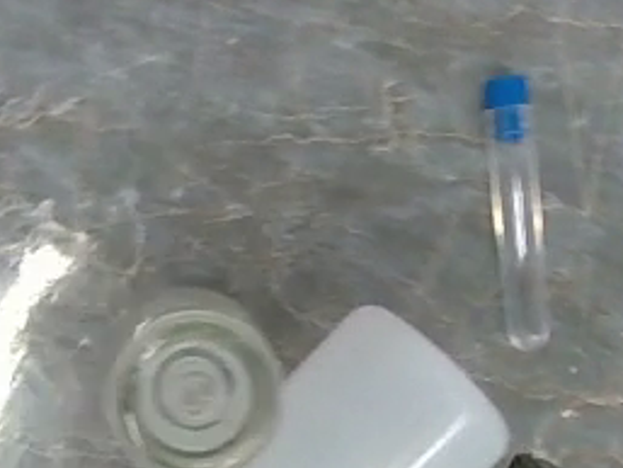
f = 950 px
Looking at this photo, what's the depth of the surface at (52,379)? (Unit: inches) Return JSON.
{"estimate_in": 11.2}
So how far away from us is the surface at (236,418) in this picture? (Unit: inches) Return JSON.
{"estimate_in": 8.0}
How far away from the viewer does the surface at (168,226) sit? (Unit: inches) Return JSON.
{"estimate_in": 11.5}
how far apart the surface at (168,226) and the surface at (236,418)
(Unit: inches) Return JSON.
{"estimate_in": 4.1}
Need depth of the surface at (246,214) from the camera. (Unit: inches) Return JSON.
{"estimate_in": 11.7}
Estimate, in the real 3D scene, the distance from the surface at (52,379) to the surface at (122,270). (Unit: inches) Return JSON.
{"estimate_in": 1.6}
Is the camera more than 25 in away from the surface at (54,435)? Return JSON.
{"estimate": false}
